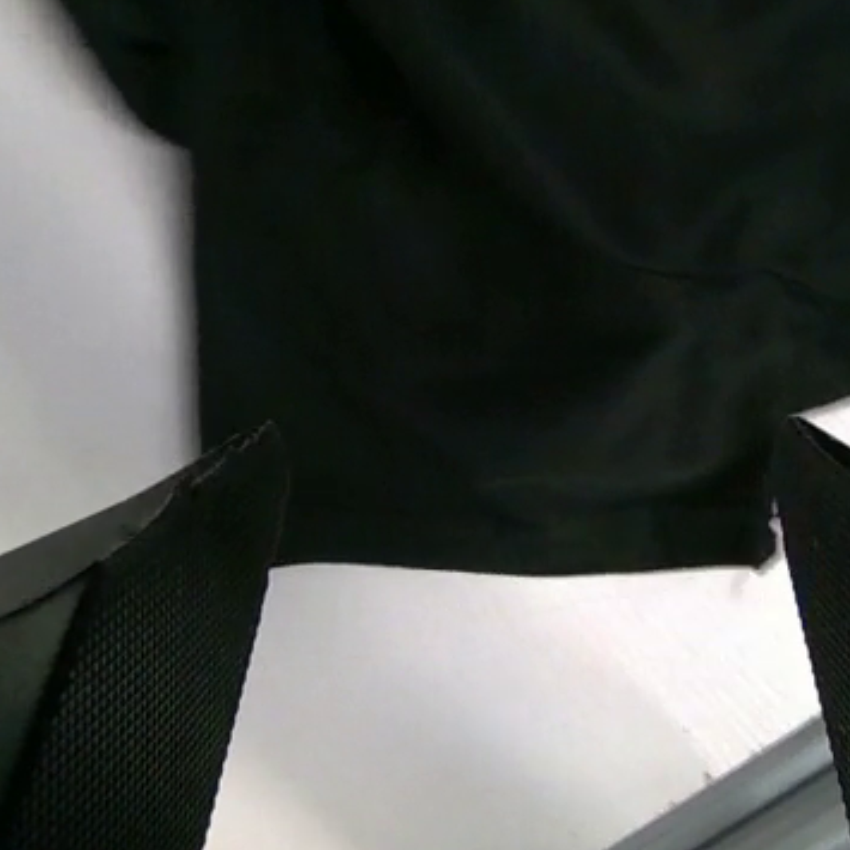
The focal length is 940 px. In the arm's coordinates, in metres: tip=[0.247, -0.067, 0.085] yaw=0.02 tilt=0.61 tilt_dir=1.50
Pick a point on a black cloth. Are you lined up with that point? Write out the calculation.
Black cloth: pixel (573, 70)
Where the gripper would land if lowered straight down: (507, 316)
Gap right in the image ≈ 0.014 m
Gap up in the image ≈ 0.055 m
Image right, in the arm's axes = (cos(yaw), sin(yaw)) = (cos(0.02), sin(0.02)) = (1.000, 0.020)
Image up, in the arm's axes = (-sin(yaw), cos(yaw)) = (-0.020, 1.000)
Move = gap right × image right + gap up × image up = 0.014 × (1.000, 0.020) + 0.055 × (-0.020, 1.000) = (0.013, 0.055) m
Target = tip + move = (0.247, -0.067) + (0.013, 0.055) = (0.260, -0.012) m
Distance to move = √(0.013² + 0.055²) = 0.057 m
Lined up (within 0.02 m)? 0.057 ≥ 0.02, so no
